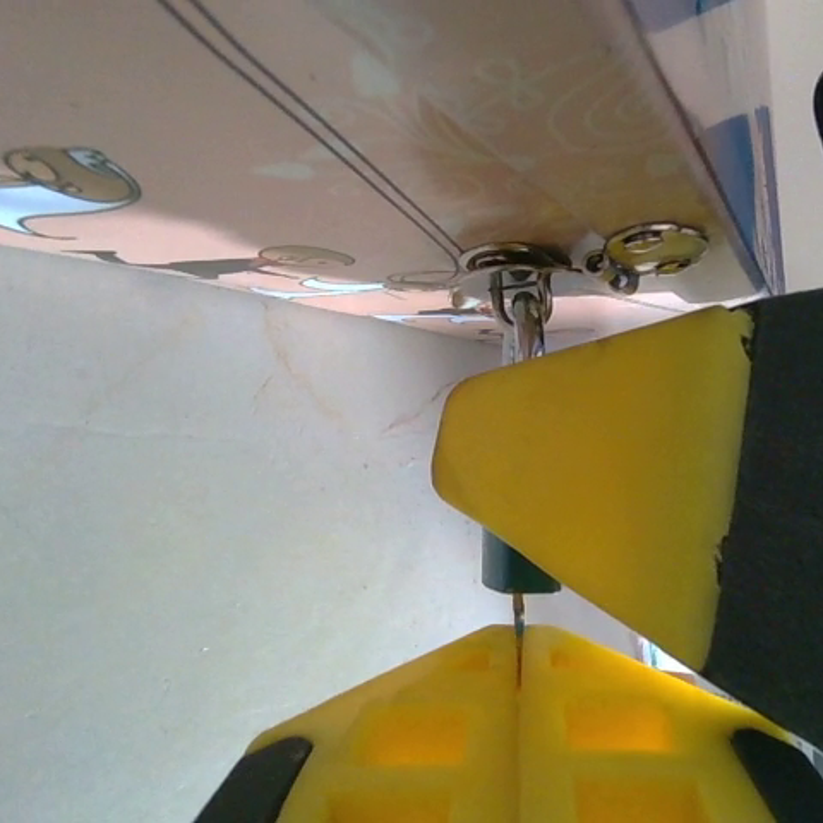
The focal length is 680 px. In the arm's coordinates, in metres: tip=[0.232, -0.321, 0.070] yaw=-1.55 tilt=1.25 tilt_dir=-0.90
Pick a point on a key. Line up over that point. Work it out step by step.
Key: at (516, 628)
Where the gripper would land: (222, 637)
Gap right in the picture ≈ -0.006 m (measured in the arm's xy plane; from this camera angle, the point appears right of the landing spot)
Gap up in the picture ≈ 0.006 m
Picture right, in the arm's axes = (cos(yaw), sin(yaw)) = (cos(-1.55), sin(-1.55)) = (0.021, -1.000)
Picture up, in the arm's axes = (-sin(yaw), cos(yaw)) = (1.000, 0.021)
Move = gap right * picture right + gap up * picture up = -0.006 * (0.021, -1.000) + 0.006 * (1.000, 0.021) = (0.006, 0.006) m
New position = tip + move = (0.232, -0.321) + (0.006, 0.006) = (0.238, -0.315) m
Distance to move = sqrt(0.006^2 + 0.006^2) = 0.008 m
Lined up before the move (within 0.02 m)? 0.008 < 0.02, so yes
